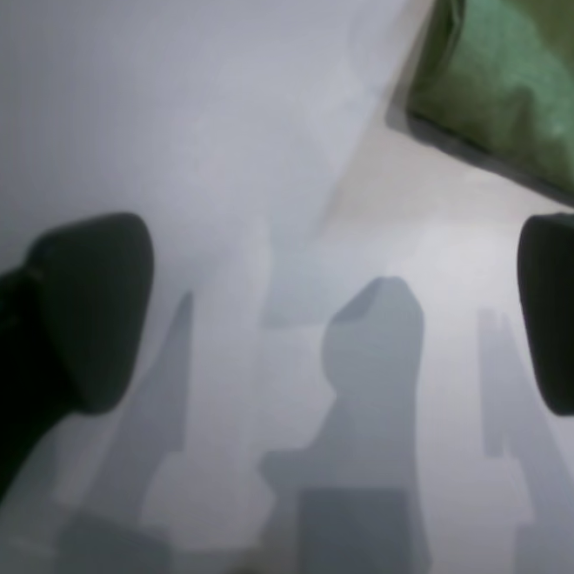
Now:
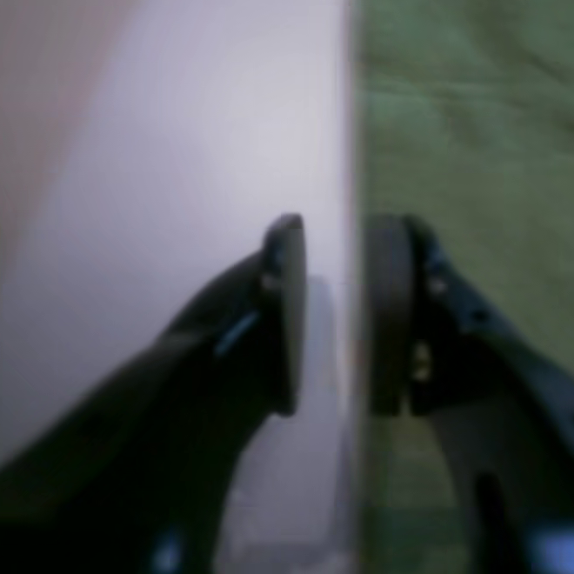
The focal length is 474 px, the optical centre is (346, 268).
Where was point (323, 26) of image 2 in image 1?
out of view
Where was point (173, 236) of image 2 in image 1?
[141, 45]
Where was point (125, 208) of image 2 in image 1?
[87, 2]
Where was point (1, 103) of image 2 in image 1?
out of view
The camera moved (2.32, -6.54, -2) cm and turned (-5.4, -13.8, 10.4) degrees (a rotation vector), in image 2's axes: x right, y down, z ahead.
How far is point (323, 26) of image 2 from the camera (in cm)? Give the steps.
Match in image 1: out of view, so can't triangulate
Depth by eye ~ 17.4 cm
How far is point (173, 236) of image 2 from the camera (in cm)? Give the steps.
Match in image 1: (141, 45)
Lens distortion: small
Corrected for the turn = (141, 45) rotated by (5.4, 13.8, -10.4) degrees = (221, 39)
Shift in y = 39 - 236 = -197 px
Pixels from centre = 39 - 268 = -229 px
Depth = (focal length * move down - pixels from centre * move ahead) / shift = (474 * (-6.54) - (-229) * (-2)) / (-197) = (-3099.96 - 458) / (-197) = -3557.96 / (-197) = 18.1 cm
